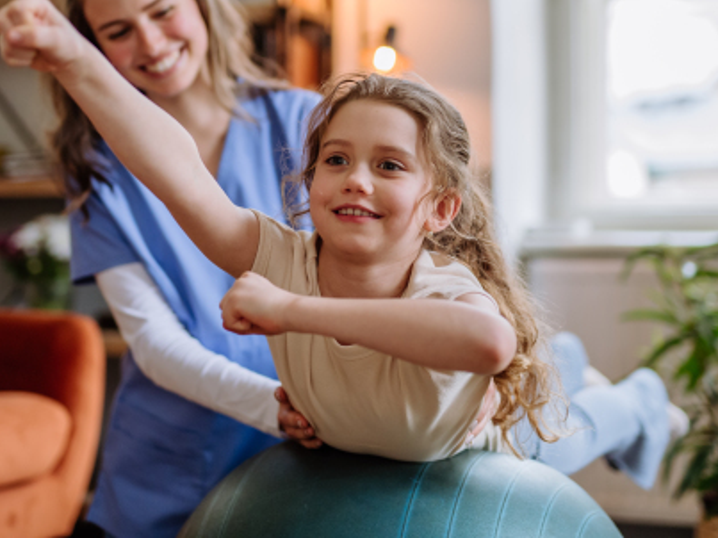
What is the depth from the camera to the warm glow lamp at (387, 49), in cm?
228.4
